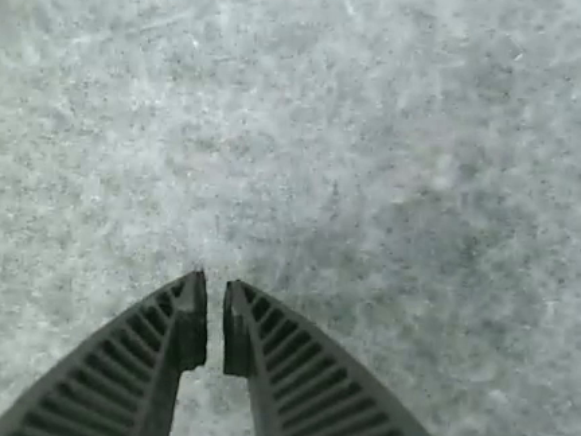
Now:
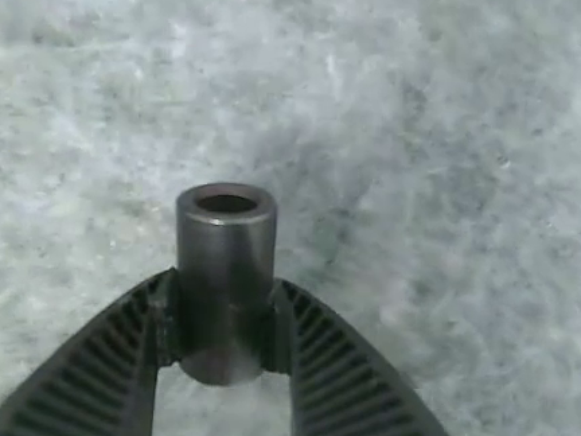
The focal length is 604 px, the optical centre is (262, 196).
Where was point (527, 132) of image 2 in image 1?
[534, 33]
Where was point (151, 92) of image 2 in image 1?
[207, 54]
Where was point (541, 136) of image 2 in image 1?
[547, 34]
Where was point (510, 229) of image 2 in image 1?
[537, 112]
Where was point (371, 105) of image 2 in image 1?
[392, 34]
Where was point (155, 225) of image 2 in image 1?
[223, 154]
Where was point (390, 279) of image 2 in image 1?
[436, 169]
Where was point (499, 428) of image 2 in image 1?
[569, 287]
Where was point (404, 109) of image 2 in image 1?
[420, 33]
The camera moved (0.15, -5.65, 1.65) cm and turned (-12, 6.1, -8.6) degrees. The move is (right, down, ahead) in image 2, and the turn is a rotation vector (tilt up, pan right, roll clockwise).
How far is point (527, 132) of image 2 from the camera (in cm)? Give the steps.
Same point in image 1: (534, 33)
Lens distortion: small
Corrected for the turn = (534, 33) rotated by (12, -6.1, 8.6) degrees = (508, -61)
Disparity in y = -61 − 132 = -193 px
Pixels from centre = -61 − 196 = -257 px
Depth = (focal length × move down − pixels from centre × move ahead) / disparity = (604 × (-5.65) − (-257) × 1.65) / (-193) = (-3412.6 − (-424.05)) / (-193) = -2988.55 / (-193) = 15.5 cm
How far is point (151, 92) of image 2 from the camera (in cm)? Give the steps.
Same point in image 1: (207, 54)
Lens distortion: small
Corrected for the turn = (207, 54) rotated by (12, -6.1, 8.6) degrees = (169, -104)
Disparity in y = -104 − 92 = -196 px
Pixels from centre = -104 − 196 = -300 px
Depth = (focal length × move down − pixels from centre × move ahead) / disparity = (604 × (-5.65) − (-300) × 1.65) / (-196) = (-3412.6 − (-495)) / (-196) = -2917.6 / (-196) = 14.9 cm
